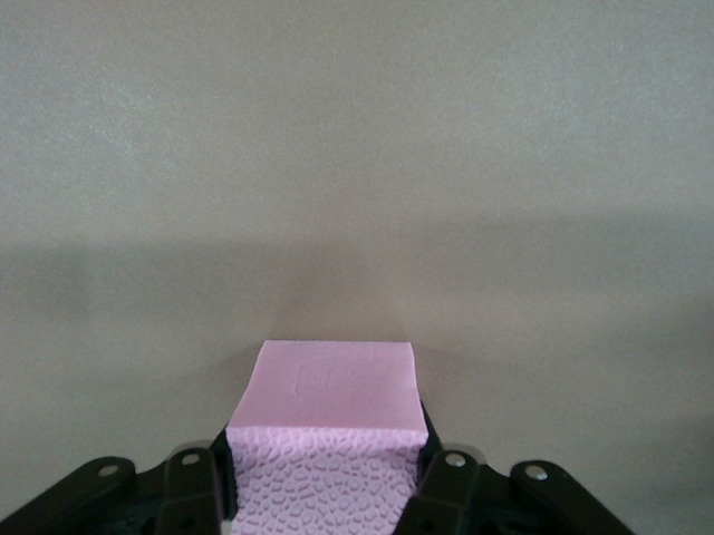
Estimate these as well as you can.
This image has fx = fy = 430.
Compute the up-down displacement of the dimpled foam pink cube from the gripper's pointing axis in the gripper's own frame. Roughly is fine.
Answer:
22 millimeters up
